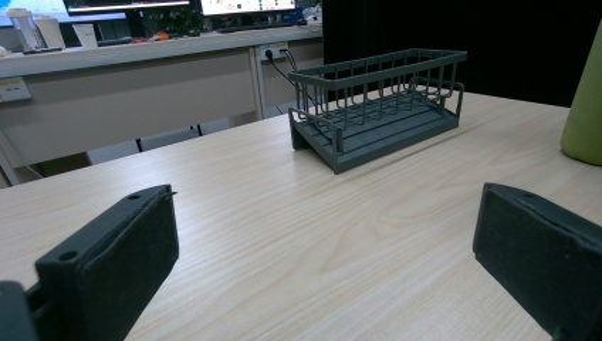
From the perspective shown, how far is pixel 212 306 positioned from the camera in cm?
20.0

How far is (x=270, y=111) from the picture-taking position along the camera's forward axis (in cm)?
188.4

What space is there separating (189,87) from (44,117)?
0.60m

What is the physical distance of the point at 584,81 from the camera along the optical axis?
310 mm

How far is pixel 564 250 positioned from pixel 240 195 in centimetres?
28.8

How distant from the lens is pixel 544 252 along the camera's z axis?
69 millimetres

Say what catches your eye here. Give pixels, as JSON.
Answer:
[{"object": "basket", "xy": [379, 107]}]

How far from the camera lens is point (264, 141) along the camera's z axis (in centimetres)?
46.9

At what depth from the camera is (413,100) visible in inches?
17.19

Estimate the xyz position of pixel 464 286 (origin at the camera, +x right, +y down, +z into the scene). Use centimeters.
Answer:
(10.8, 7.6, 19.8)

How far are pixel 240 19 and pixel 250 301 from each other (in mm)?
2047

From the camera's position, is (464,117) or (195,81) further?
(195,81)

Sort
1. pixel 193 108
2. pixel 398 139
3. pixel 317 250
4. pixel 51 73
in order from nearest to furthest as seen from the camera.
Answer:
pixel 317 250 → pixel 398 139 → pixel 51 73 → pixel 193 108

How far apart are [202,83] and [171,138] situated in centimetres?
99.1

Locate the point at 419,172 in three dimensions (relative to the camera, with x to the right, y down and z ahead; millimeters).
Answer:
(133, 3, 339)

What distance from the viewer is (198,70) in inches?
59.60

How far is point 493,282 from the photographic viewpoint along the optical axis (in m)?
0.20

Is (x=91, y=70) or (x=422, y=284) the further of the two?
(x=91, y=70)
